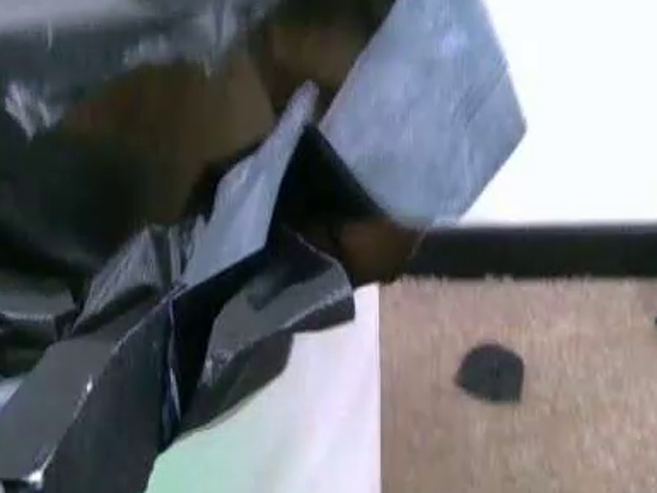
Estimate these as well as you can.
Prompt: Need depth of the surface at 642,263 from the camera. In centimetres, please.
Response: 56.5

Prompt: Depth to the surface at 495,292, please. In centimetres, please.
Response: 59.4

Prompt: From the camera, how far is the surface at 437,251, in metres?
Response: 0.610

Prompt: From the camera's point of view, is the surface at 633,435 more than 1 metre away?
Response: No.

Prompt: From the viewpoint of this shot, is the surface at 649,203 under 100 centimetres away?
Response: Yes.

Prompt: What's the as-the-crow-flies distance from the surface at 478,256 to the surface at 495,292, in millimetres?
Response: 35

